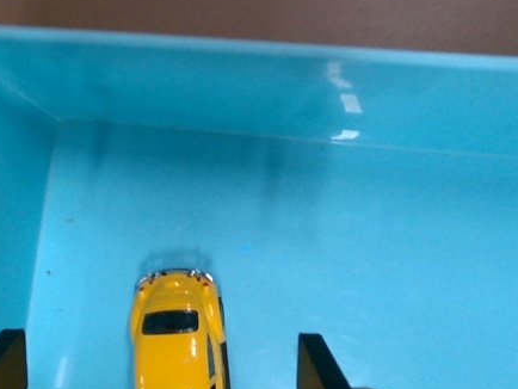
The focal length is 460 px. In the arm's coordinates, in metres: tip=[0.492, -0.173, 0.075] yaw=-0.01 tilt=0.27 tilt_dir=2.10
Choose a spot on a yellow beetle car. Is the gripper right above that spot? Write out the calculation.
Yellow beetle car: pixel (179, 364)
Where the gripper would land: (187, 315)
Error right in the picture ≈ -0.003 m
Error up in the picture ≈ -0.021 m
Picture right, in the arm's axes = (cos(yaw), sin(yaw)) = (cos(-0.01), sin(-0.01)) = (1.000, -0.010)
Picture up, in the arm's axes = (-sin(yaw), cos(yaw)) = (0.010, 1.000)
Move = error right × picture right + error up × picture up = -0.003 × (1.000, -0.010) + (-0.021) × (0.010, 1.000) = (-0.003, -0.021) m
New position = tip + move = (0.492, -0.173) + (-0.003, -0.021) = (0.489, -0.194) m
Length of the move = √((-0.003)² + (-0.021)²) = 0.021 m
Lined up (within 0.02 m)? 0.021 ≥ 0.02, so no
